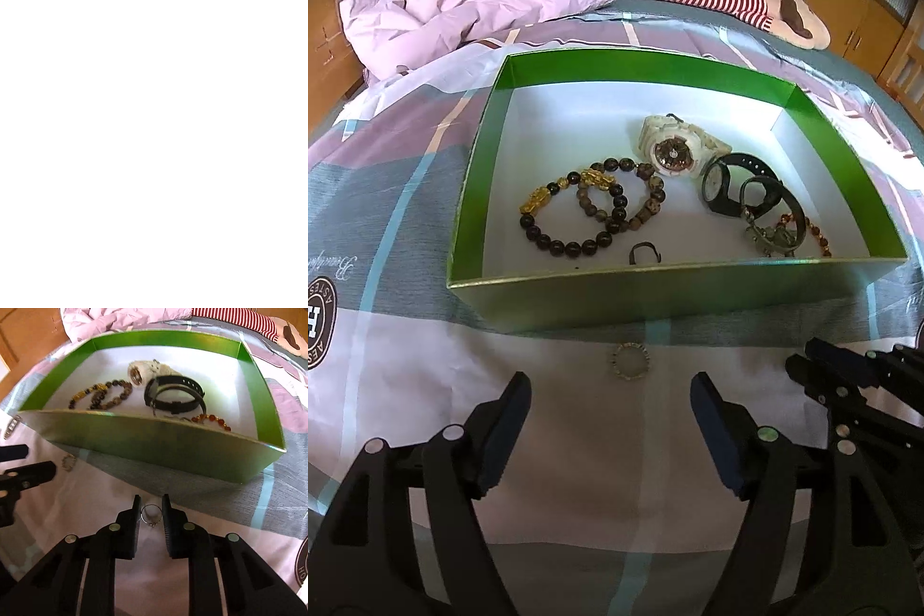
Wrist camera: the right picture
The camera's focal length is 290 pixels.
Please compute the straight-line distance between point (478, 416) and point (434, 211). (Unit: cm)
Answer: ~17.1 centimetres
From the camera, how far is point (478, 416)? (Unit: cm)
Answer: ~8.4 centimetres
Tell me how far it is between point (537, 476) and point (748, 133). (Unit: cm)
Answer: ~33.7 centimetres
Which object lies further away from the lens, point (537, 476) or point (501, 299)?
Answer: point (537, 476)
